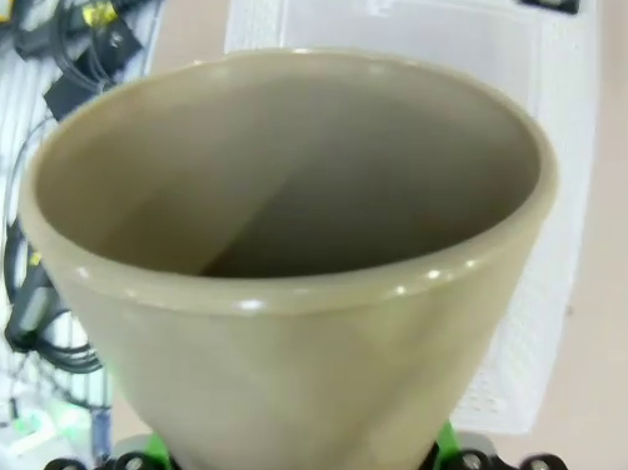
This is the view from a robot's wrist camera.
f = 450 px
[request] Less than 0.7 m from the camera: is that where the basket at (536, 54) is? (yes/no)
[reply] yes
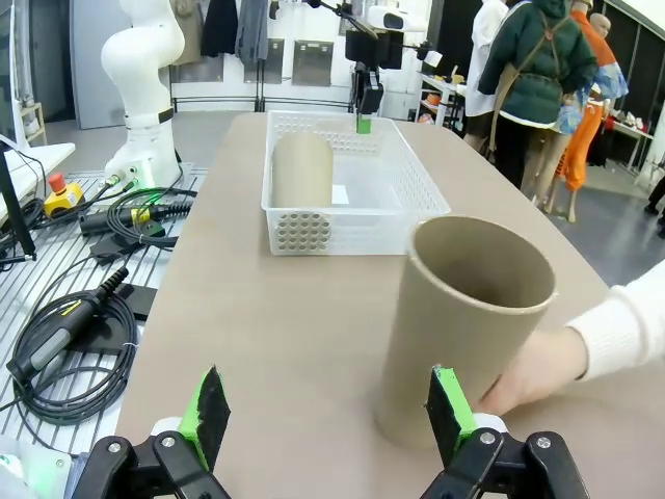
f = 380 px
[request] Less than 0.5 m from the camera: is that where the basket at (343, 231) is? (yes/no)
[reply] yes
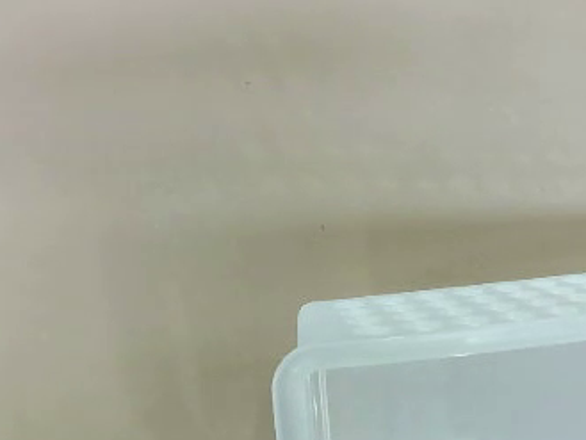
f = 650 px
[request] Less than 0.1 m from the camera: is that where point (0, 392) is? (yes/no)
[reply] no
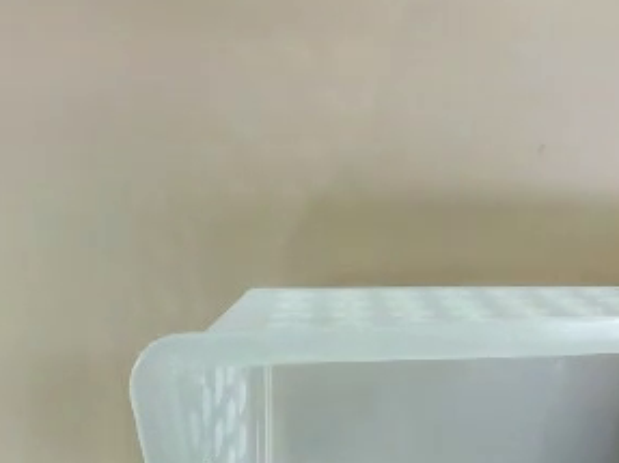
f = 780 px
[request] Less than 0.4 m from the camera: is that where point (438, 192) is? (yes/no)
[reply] yes
